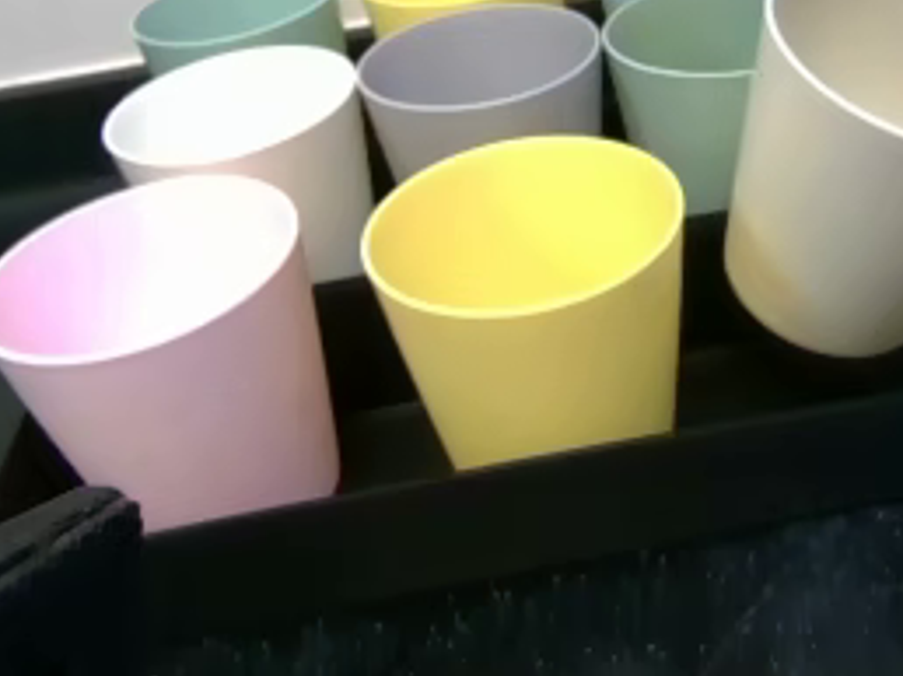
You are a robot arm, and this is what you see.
<question>Would a leftward swipe starting at the yellow cup at (523, 243), as seen by the camera, head toward the pink cup at (110, 369)?</question>
<answer>Yes.</answer>
<question>Suppose someone exchanges the positions of the yellow cup at (523, 243) and the pink cup at (110, 369); where would the pink cup at (110, 369) sit relative to the yellow cup at (523, 243) in the photo, left or right?</question>
<answer>Right.</answer>
<question>To get the black tray at (810, 436) more centred, should the arm rotate the camera a bit left?</question>
<answer>No.</answer>
<question>If an object at the centre and the black tray at (810, 436) were listed from right to left, would the black tray at (810, 436) be listed after or before the centre object?</question>
<answer>Before.</answer>
<question>With image rows numbered from the top starting at zero, is the row number of the yellow cup at (523, 243) larger than that of the pink cup at (110, 369)?</question>
<answer>No.</answer>
